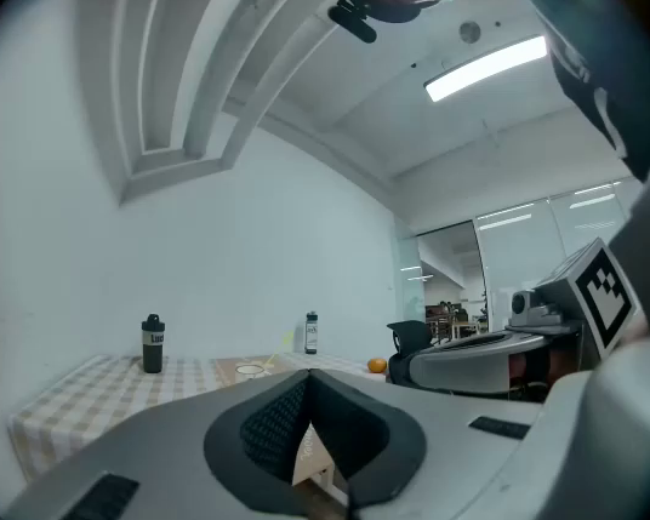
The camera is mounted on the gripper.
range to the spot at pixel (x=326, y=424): 2.9 in.
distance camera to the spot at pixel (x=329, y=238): 59.3 in.
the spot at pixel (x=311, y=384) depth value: 3.6 in.
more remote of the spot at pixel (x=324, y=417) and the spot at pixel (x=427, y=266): The spot at pixel (x=427, y=266).
